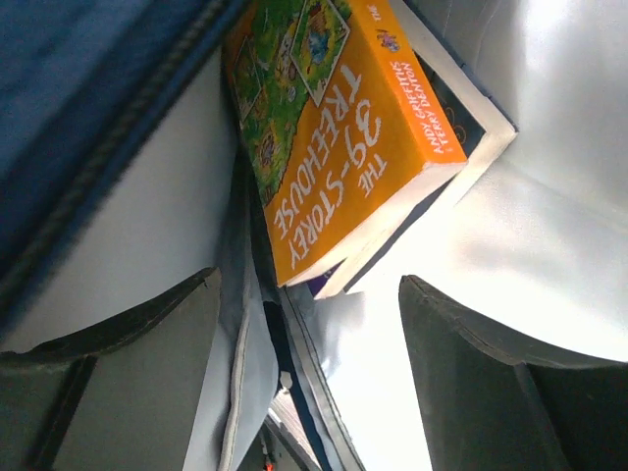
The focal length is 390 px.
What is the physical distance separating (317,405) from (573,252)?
186mm

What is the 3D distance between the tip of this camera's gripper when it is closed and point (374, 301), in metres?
0.112

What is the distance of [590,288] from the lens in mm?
144

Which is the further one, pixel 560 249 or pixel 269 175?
pixel 269 175

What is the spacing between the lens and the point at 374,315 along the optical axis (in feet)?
0.820

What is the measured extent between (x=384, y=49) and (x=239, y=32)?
0.130m

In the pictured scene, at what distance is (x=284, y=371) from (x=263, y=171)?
150 mm

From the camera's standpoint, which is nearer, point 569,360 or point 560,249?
point 569,360

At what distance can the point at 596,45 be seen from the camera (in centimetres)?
13.1

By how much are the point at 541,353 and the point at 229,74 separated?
0.240 m

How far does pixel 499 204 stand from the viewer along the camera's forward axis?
0.172 metres

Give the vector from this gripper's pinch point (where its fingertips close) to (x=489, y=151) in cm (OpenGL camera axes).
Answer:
(7.4, 5.2, -0.8)

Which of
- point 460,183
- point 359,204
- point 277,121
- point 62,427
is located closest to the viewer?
point 62,427

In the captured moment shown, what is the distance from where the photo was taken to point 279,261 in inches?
8.27

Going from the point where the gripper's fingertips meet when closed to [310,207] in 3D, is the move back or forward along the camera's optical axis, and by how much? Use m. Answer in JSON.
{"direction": "forward", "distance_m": 0.028}

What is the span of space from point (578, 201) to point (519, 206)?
0.077 ft

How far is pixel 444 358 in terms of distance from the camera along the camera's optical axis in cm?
9.9

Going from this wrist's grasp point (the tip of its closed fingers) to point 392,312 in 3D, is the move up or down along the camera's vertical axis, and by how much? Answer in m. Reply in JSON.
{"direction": "down", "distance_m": 0.030}

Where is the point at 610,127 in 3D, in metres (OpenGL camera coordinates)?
(0.102, 0.037, -0.132)

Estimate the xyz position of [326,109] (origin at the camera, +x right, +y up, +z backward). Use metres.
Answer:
(0.004, 0.052, -0.159)

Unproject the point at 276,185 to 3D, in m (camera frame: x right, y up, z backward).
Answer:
(-0.021, 0.026, -0.206)

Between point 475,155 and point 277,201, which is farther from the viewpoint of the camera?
point 277,201

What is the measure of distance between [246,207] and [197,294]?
155 mm

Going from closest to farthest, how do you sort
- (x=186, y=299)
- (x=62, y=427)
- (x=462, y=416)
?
(x=62, y=427), (x=462, y=416), (x=186, y=299)

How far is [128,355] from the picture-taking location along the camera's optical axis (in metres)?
0.078

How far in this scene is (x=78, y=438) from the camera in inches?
2.56

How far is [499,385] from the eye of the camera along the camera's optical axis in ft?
0.229
